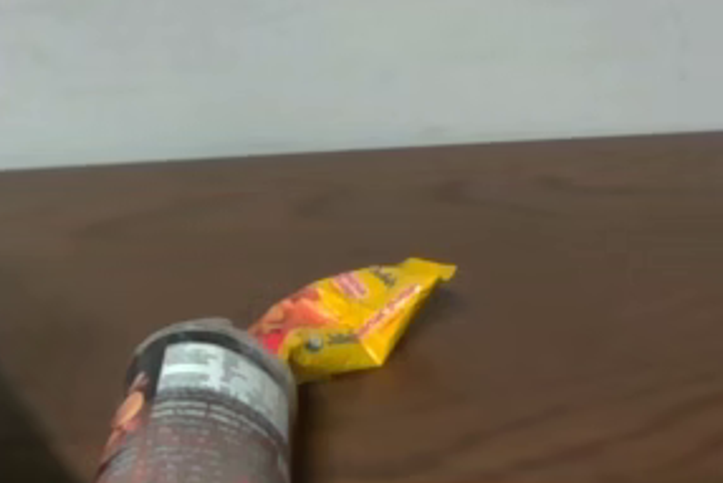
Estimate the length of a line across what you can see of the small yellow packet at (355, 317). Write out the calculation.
True size ≈ 4.9 cm
Edge pixels: (345, 273), (368, 368)
Size in the image = √((368 - 345)² + (368 - 273)²) = 98 px
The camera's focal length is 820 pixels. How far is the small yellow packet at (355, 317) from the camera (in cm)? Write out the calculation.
Depth = focal length · true size / size in the image = 820 · 4.9 / 98 = 41.0 cm
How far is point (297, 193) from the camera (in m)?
0.552
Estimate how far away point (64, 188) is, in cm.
56.1
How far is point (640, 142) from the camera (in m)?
0.615
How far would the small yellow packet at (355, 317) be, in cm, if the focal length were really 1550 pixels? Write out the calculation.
Depth = focal length · true size / size in the image = 1550 · 4.9 / 98 = 77.5 cm
